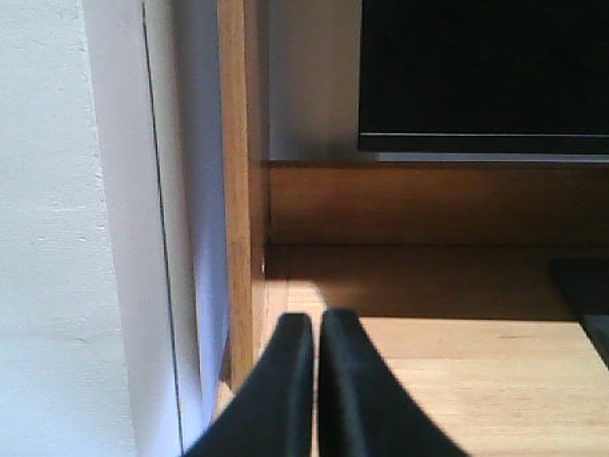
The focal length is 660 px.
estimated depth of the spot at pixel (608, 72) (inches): 16.4
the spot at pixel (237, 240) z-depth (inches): 15.8
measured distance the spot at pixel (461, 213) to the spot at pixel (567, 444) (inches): 10.5
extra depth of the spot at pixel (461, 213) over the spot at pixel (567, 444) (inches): 8.8
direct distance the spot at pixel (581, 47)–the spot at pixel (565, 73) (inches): 0.7
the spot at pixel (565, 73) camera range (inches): 16.5
